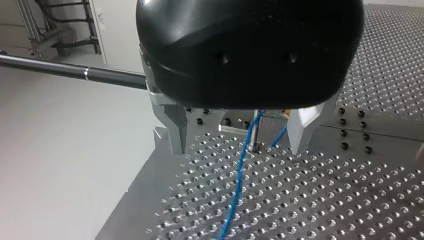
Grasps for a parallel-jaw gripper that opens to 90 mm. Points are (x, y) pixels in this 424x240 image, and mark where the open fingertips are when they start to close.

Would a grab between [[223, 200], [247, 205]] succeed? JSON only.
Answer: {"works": true}

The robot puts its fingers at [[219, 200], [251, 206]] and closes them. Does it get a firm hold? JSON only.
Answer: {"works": true}

